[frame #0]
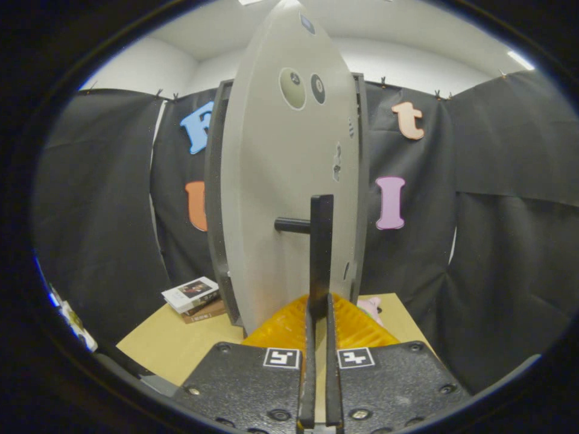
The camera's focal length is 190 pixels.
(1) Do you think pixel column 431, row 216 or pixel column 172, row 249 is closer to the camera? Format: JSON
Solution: {"answer": "pixel column 431, row 216"}
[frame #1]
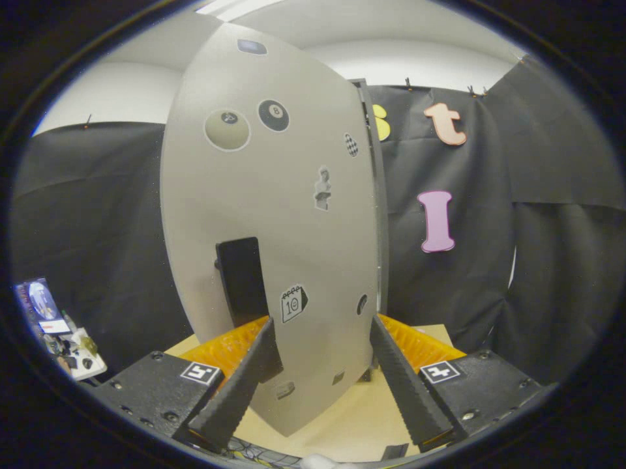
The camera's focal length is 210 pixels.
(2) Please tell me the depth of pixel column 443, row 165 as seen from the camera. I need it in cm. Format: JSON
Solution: {"answer_cm": 81.6}
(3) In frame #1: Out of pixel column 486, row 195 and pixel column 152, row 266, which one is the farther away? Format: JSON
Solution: {"answer": "pixel column 152, row 266"}
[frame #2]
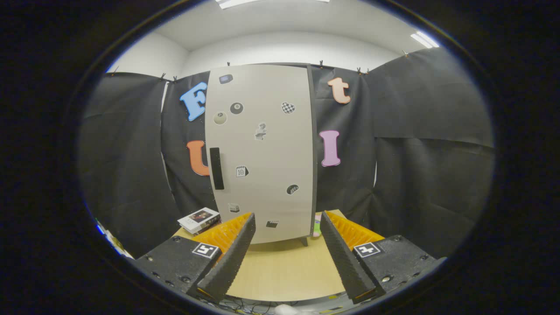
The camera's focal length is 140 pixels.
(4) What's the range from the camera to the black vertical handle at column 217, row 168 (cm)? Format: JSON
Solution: {"answer_cm": 45.1}
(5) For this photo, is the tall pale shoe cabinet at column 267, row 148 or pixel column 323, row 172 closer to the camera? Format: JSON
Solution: {"answer": "tall pale shoe cabinet at column 267, row 148"}
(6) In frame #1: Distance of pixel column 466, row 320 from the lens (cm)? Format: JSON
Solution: {"answer_cm": 85.3}
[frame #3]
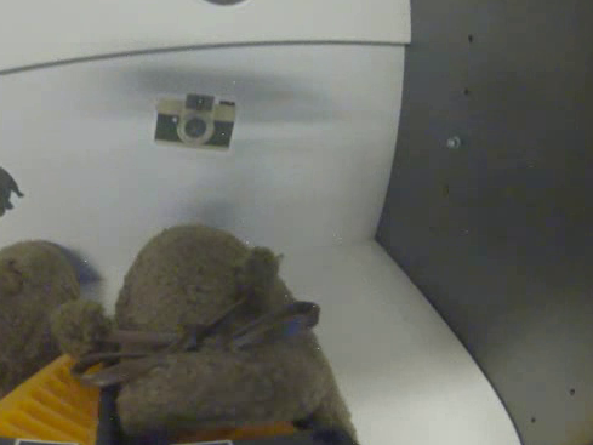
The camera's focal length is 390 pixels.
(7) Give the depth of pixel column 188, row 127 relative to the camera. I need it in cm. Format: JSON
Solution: {"answer_cm": 19.8}
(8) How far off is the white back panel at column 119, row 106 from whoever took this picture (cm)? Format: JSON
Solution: {"answer_cm": 17.6}
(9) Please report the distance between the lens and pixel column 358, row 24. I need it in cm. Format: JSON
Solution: {"answer_cm": 19.7}
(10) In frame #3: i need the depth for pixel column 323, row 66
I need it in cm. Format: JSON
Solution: {"answer_cm": 20.6}
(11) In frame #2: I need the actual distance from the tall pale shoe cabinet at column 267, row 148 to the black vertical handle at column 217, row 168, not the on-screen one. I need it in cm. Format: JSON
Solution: {"answer_cm": 19.3}
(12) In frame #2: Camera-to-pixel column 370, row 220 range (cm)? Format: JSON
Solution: {"answer_cm": 110.6}
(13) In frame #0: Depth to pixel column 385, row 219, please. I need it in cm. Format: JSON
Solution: {"answer_cm": 95.7}
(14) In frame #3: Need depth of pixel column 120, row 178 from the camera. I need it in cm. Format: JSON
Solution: {"answer_cm": 20.0}
